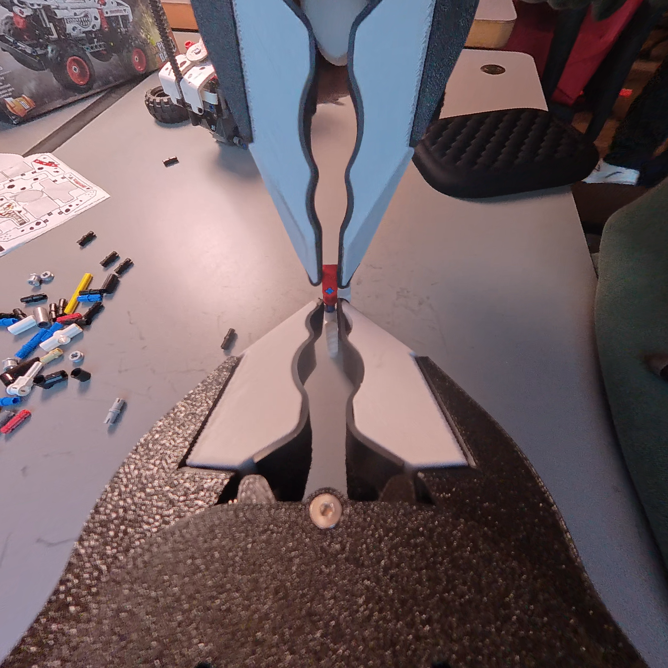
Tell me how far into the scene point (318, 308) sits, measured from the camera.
About 12.7 centimeters from the camera.
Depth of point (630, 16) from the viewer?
63.4 centimeters from the camera.
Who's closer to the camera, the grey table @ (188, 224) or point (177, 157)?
the grey table @ (188, 224)
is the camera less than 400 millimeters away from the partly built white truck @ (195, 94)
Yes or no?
Yes.
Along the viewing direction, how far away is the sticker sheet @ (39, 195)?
The sticker sheet @ (39, 195) sits about 28.8 centimeters away.
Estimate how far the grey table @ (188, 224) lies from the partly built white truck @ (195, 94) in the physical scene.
12.0 centimeters or so.
